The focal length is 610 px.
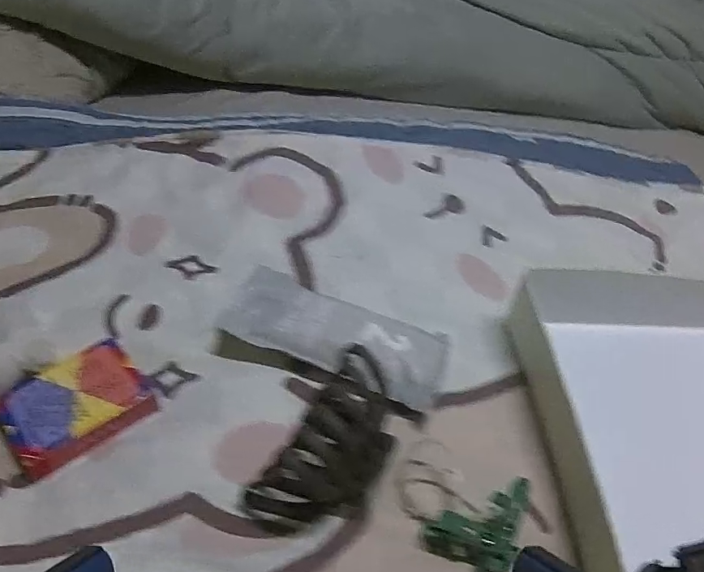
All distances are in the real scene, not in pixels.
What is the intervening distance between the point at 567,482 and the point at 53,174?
46.9 cm

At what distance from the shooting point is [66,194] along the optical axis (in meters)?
0.468

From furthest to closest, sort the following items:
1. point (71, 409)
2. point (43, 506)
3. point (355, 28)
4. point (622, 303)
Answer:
point (355, 28)
point (622, 303)
point (71, 409)
point (43, 506)

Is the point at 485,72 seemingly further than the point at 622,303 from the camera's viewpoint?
Yes

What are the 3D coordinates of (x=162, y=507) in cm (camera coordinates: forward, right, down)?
(28.9, -9.9, 11.3)

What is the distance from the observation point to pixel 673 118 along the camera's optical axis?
0.759 metres

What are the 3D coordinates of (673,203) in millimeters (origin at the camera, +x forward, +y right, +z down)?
(574, 337, -101)

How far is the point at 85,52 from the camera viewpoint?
0.606 m

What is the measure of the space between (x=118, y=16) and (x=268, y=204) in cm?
30.5

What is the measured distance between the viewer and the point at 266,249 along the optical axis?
45.0cm

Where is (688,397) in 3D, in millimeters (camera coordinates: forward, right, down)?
(396, 253, 71)

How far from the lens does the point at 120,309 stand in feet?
1.293

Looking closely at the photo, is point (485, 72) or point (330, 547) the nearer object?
point (330, 547)

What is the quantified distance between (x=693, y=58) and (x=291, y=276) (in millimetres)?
682

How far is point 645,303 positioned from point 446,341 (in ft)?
0.555

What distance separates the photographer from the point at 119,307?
15.56 inches

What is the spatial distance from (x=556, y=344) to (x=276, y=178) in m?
0.253

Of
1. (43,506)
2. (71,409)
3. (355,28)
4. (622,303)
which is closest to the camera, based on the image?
(43,506)

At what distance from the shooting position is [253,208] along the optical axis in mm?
471

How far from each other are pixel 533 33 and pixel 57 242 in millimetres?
594

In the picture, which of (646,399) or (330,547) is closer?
(330,547)

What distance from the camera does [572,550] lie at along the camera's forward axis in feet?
0.975

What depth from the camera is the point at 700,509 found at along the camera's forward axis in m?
0.326
